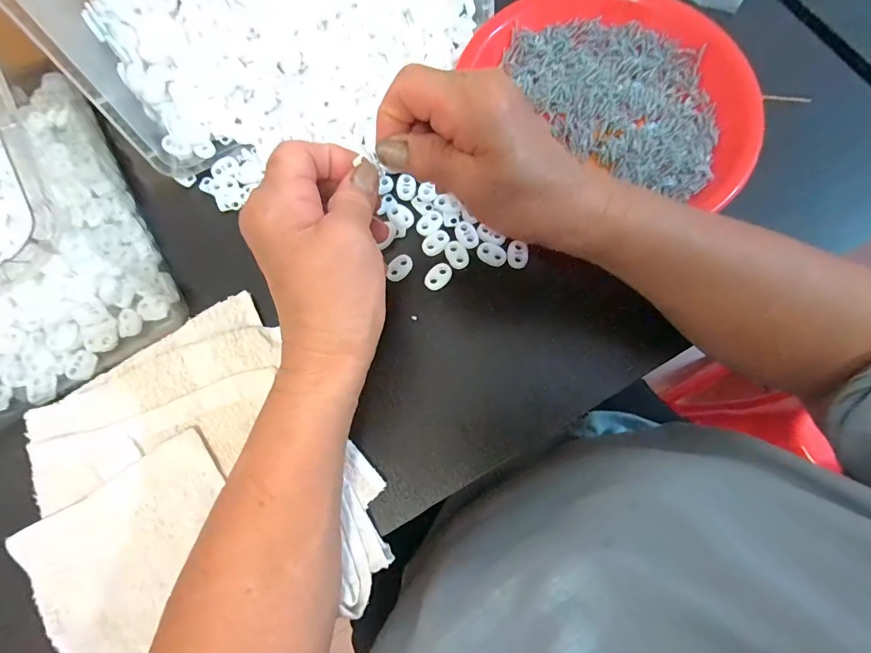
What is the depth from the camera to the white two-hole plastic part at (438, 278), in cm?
31.1
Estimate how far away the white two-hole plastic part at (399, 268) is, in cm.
31.4
